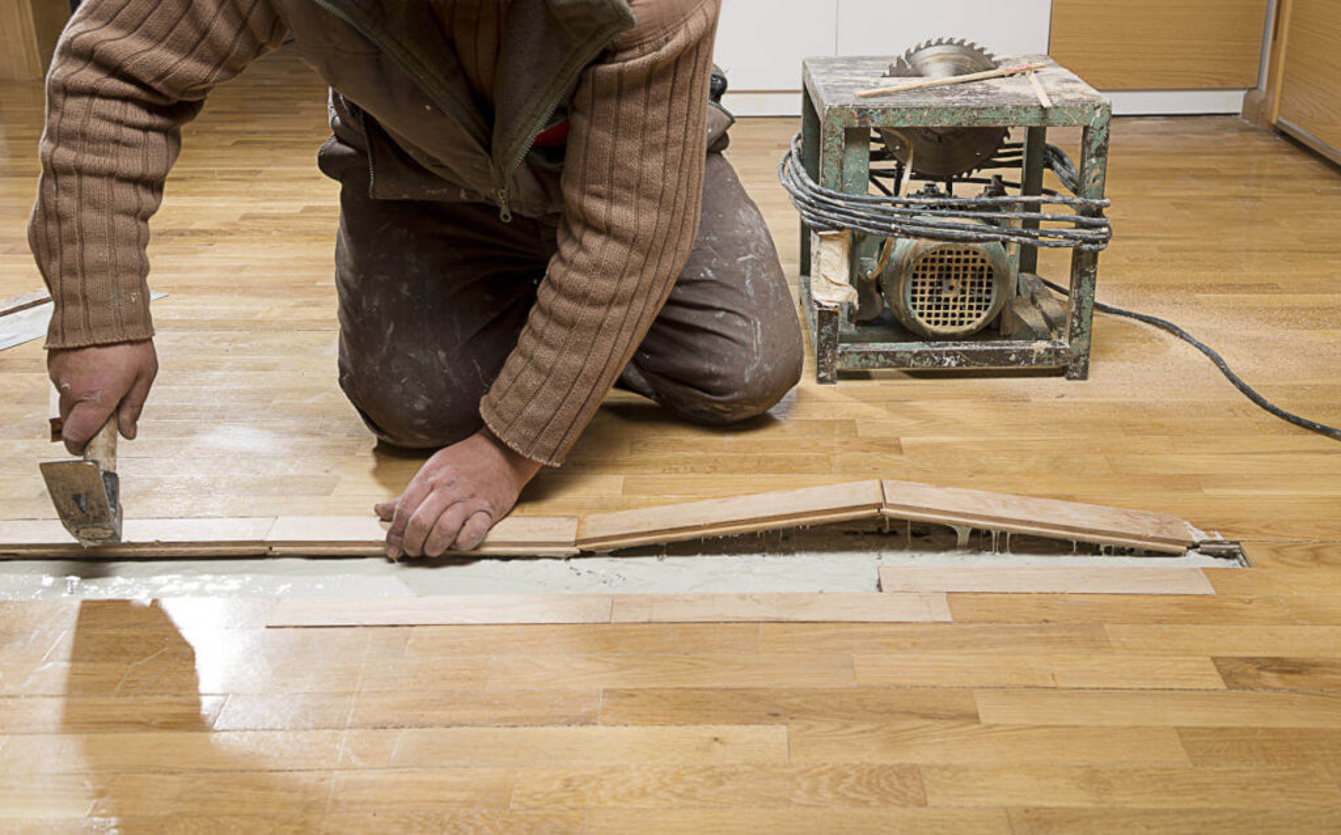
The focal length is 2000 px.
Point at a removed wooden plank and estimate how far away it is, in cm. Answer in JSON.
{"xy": [443, 610], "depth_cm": 218.8}
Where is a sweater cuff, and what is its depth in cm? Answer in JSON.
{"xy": [101, 322], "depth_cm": 216.7}
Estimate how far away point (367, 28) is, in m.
2.12
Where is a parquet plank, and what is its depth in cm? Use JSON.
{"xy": [718, 785], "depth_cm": 191.9}
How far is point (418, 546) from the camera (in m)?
2.26
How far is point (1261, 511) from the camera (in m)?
2.37
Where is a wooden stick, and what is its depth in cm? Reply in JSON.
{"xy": [950, 79], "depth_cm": 272.4}
